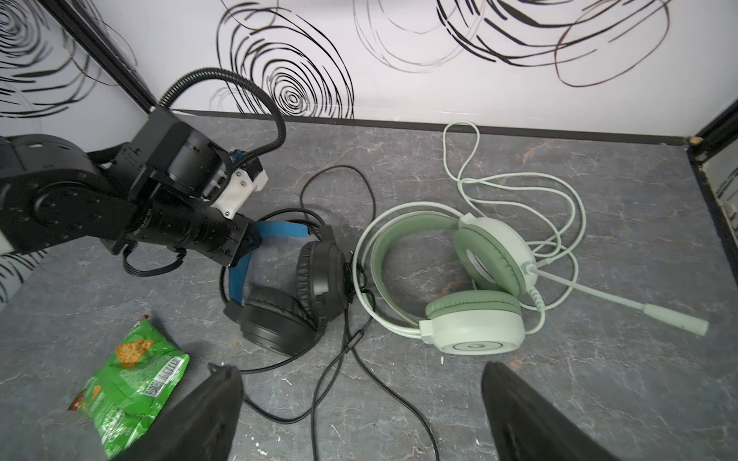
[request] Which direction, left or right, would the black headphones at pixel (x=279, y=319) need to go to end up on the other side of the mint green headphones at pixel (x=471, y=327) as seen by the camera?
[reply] right
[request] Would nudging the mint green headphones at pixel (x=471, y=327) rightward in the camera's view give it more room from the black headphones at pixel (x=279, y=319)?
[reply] yes
